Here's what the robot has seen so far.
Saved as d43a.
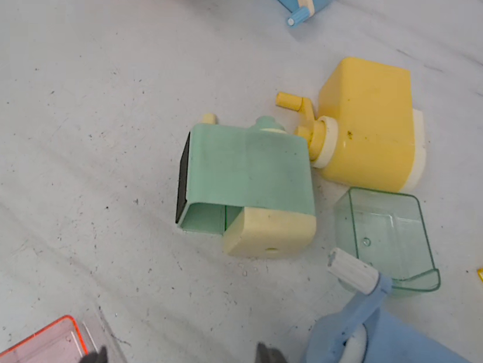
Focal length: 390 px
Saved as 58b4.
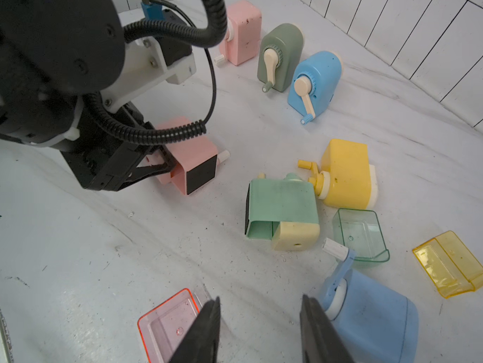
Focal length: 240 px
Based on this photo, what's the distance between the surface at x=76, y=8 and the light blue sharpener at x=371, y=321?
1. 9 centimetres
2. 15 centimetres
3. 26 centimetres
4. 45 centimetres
3. 26 centimetres

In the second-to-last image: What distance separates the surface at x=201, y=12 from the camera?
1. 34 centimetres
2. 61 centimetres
1. 34 centimetres

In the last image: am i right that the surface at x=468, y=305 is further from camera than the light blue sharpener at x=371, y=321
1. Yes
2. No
1. Yes

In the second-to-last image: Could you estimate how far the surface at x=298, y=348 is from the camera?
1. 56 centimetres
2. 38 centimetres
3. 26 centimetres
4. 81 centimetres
3. 26 centimetres

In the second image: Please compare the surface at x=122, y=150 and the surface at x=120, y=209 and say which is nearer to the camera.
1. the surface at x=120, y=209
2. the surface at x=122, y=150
2. the surface at x=122, y=150

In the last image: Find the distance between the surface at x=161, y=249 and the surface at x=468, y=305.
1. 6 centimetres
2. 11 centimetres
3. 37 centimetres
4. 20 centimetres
3. 37 centimetres

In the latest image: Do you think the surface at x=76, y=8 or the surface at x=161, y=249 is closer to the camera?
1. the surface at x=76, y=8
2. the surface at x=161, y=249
1. the surface at x=76, y=8

